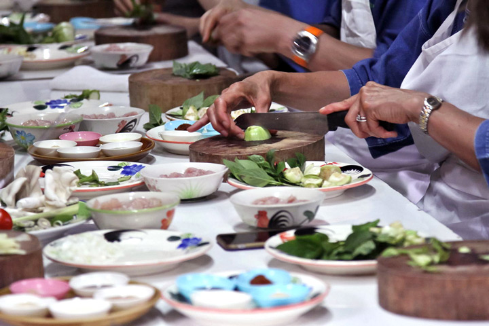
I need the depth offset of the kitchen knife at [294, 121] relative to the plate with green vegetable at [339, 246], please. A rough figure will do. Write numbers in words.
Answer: two feet
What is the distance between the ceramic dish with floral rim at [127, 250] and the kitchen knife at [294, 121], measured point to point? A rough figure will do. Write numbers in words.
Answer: two feet
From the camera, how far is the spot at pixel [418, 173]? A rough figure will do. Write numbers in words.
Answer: eight feet
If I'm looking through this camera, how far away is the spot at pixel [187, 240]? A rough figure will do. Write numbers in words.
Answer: five feet
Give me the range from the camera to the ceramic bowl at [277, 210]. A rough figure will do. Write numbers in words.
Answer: five feet
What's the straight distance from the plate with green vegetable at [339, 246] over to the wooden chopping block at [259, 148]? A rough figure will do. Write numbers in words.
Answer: two feet
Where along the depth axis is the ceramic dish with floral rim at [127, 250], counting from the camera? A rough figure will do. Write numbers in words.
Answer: five feet
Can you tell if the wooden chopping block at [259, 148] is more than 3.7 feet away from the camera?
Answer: yes
